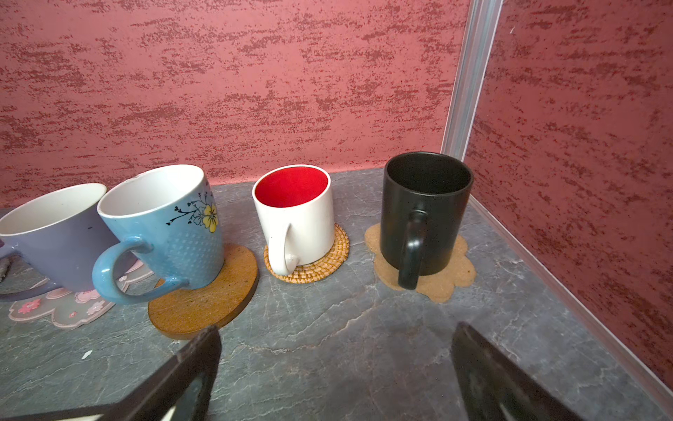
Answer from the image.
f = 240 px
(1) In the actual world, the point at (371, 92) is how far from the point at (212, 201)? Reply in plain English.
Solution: About 12.6 inches apart.
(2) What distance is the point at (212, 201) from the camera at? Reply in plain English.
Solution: It's about 9.0 inches away.
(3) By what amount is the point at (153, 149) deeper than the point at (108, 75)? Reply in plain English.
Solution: I'd say 2.8 inches.
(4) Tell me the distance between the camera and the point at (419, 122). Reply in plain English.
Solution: Somewhere near 18.0 inches.
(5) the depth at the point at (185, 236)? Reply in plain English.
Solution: Somewhere near 8.1 inches.
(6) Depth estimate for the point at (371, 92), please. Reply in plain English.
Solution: About 16.4 inches.
